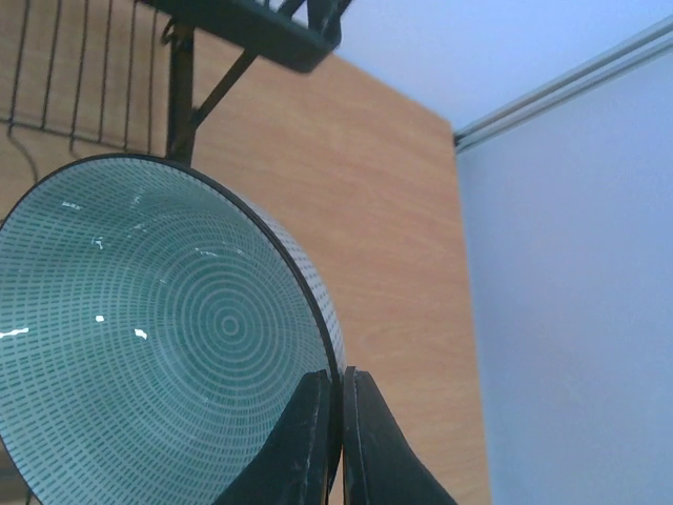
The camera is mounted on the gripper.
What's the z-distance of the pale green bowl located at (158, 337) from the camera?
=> 14.1 cm
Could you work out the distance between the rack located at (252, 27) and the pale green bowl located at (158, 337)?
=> 11.0 cm
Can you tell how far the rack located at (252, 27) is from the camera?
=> 13.9 cm
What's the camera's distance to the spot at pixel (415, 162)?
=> 59.3 cm
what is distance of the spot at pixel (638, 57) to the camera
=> 51.6 cm
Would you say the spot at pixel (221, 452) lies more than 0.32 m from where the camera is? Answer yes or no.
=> no
